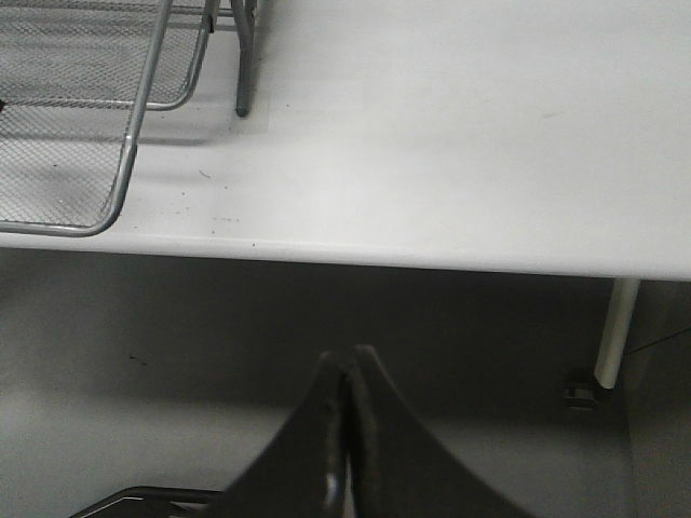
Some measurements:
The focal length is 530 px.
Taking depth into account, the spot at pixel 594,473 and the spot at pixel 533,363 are 211 millimetres apart.
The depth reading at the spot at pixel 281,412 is 1037 millimetres.
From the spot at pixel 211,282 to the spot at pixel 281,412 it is 310 millimetres.
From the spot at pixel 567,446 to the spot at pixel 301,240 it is 830 millimetres.
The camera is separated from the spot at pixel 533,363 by 1041 millimetres.
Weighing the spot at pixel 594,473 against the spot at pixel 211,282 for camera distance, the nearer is the spot at pixel 594,473.
